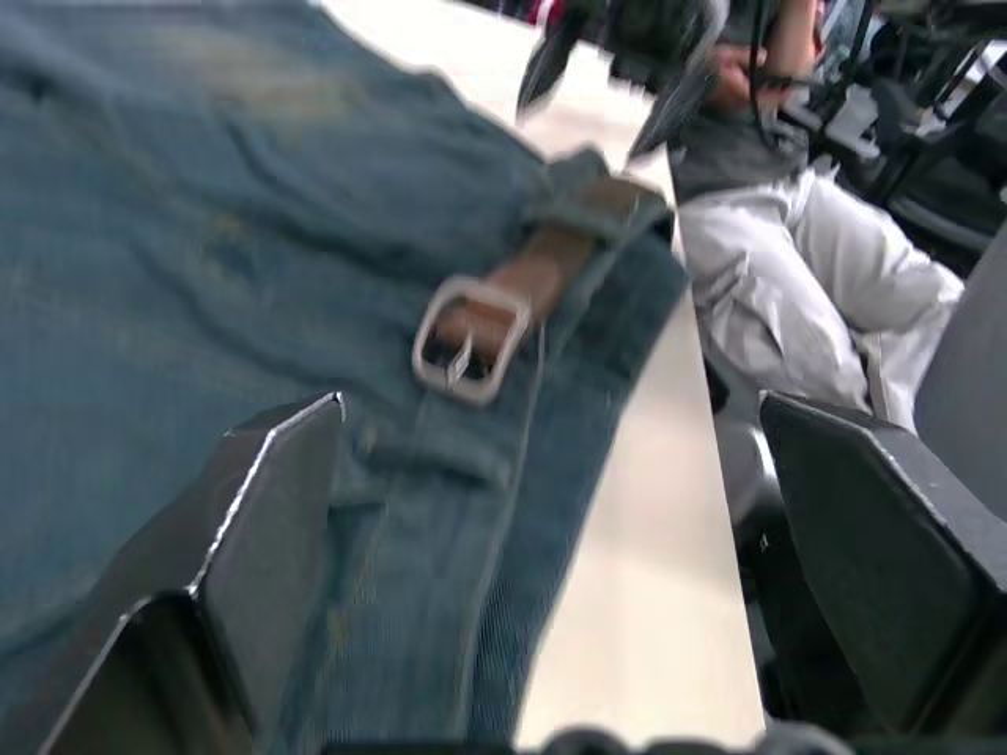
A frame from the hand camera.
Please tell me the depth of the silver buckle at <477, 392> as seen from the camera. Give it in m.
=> 0.248 metres
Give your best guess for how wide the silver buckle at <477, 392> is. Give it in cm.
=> 4.0 centimetres
